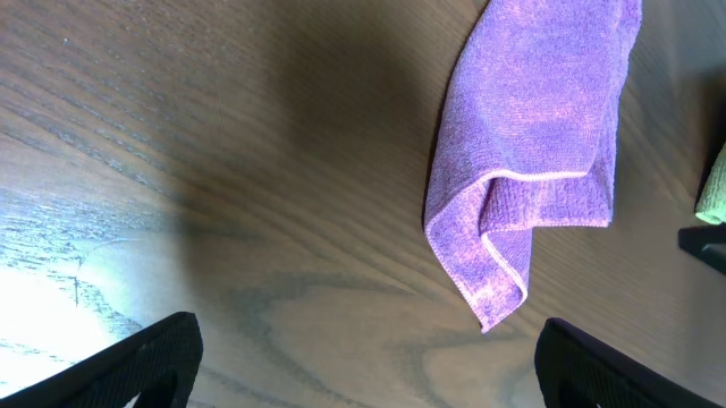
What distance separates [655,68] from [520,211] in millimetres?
244

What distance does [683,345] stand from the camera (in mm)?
405

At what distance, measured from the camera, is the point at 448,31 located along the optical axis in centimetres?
23.5

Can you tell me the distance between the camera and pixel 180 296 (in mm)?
173

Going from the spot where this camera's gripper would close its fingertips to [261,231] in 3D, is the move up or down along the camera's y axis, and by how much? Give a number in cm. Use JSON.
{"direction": "up", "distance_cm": 2.0}

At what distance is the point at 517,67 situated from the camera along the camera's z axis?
24.6 cm

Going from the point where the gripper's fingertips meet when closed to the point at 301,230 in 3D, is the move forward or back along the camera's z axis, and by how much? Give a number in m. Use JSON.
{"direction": "forward", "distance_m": 0.103}

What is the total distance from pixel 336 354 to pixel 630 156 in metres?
0.317

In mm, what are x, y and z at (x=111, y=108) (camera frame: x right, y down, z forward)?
(-109, -41, 156)

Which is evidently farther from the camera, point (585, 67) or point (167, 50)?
point (585, 67)

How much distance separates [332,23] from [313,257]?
128 mm

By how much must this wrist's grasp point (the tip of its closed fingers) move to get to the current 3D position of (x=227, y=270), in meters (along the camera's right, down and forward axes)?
(-0.068, -0.001, 0.086)

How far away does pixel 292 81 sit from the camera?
191 millimetres

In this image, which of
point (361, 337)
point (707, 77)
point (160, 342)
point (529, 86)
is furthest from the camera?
point (707, 77)

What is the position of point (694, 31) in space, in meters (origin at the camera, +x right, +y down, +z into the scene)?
(0.339, -0.179, 0.377)

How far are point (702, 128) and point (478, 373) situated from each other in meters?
0.376

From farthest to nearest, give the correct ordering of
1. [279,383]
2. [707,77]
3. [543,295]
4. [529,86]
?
[707,77]
[543,295]
[529,86]
[279,383]

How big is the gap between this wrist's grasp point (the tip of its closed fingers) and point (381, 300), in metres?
0.131

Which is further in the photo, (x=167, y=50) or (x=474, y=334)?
(x=474, y=334)

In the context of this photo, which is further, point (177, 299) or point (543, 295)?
point (543, 295)

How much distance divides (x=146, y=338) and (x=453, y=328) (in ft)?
0.694

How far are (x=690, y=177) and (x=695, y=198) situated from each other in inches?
1.10

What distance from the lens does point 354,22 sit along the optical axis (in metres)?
0.205

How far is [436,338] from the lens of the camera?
244 mm

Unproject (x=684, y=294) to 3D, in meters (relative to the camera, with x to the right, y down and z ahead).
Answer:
(0.349, 0.099, 0.400)

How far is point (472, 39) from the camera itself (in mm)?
241

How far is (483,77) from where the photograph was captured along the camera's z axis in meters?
0.238
